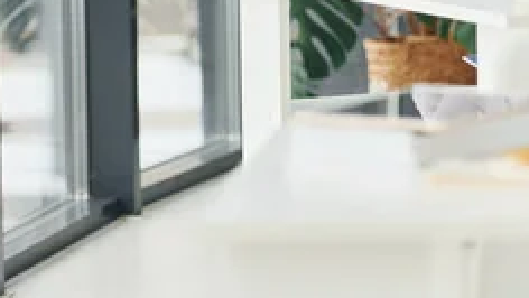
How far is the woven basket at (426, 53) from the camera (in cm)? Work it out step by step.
Opposite edges: (364, 53), (468, 53)
Physical span ≈ 30.6 cm
Span in the image = 468 − 364 = 104 px
Focal length ≈ 2030 px
Distance = focal length × physical span / span in the image = 2030 × 30.6 / 104 = 597.3 cm
